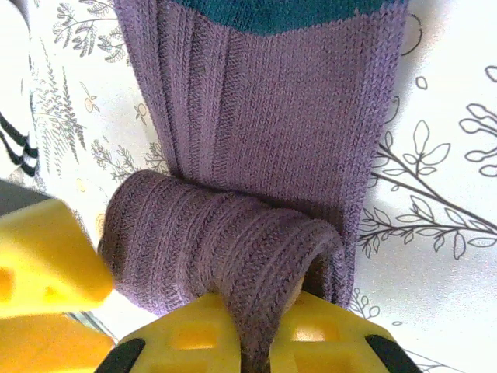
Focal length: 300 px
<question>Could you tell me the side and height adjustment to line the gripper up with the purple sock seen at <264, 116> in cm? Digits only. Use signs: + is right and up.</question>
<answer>[0.3, 5.3]</answer>
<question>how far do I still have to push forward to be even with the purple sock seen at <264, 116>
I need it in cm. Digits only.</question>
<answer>1.7</answer>
